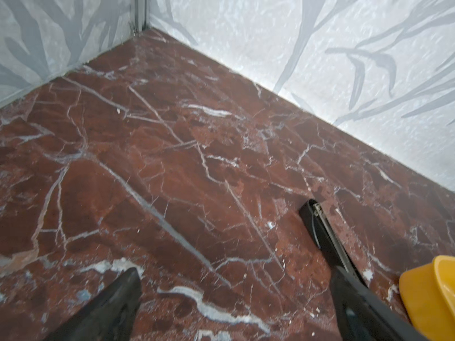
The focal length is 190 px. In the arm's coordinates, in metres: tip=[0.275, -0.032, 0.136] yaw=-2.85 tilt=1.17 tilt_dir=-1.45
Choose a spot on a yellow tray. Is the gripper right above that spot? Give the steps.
Yellow tray: pixel (433, 288)
Spot straight below the gripper: (183, 307)
Gap right in the picture ≈ 0.316 m
Gap up in the picture ≈ 0.022 m
Picture right, in the arm's axes = (cos(yaw), sin(yaw)) = (cos(-2.85), sin(-2.85)) = (-0.958, -0.287)
Picture up, in the arm's axes = (-sin(yaw), cos(yaw)) = (0.287, -0.958)
Move = gap right · picture right + gap up · picture up = 0.316 · (-0.958, -0.287) + 0.022 · (0.287, -0.958) = (-0.296, -0.112) m
Goal = tip + move = (0.275, -0.032) + (-0.296, -0.112) = (-0.021, -0.144) m
Distance to move = √((-0.296)² + (-0.112)²) = 0.316 m
Lined up (within 0.02 m)? 0.316 ≥ 0.02, so no
